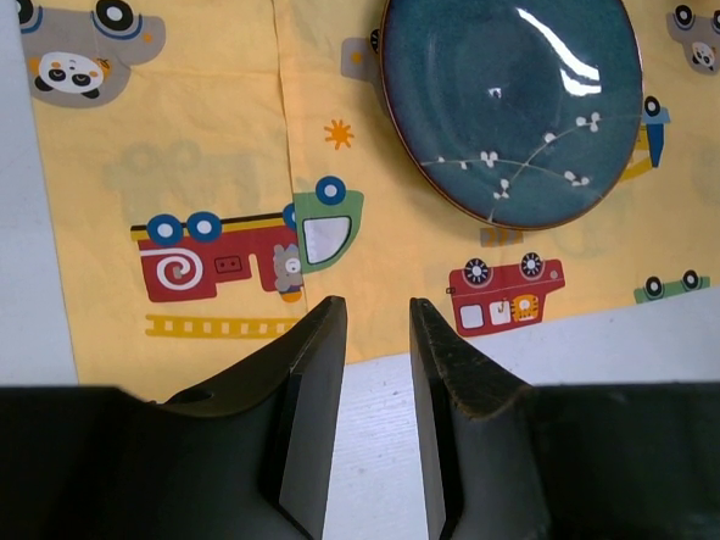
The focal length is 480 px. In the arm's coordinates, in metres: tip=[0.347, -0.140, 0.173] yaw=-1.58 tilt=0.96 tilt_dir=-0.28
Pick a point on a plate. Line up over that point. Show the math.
Plate: at (512, 83)
Going straight down, the gripper lands at: (294, 286)
Offset right in the picture ≈ 0.155 m
Offset up in the picture ≈ 0.143 m
Picture right, in the arm's axes = (cos(yaw), sin(yaw)) = (cos(-1.58), sin(-1.58)) = (-0.009, -1.000)
Picture up, in the arm's axes = (-sin(yaw), cos(yaw)) = (1.000, -0.009)
Move = offset right × picture right + offset up × picture up = 0.155 × (-0.009, -1.000) + 0.143 × (1.000, -0.009) = (0.142, -0.156) m
Goal = tip + move = (0.347, -0.140) + (0.142, -0.156) = (0.489, -0.296) m
Length of the move = √(0.142² + (-0.156)²) = 0.211 m
Lined up before moving (within 0.02 m)? 0.211 ≥ 0.02, so no
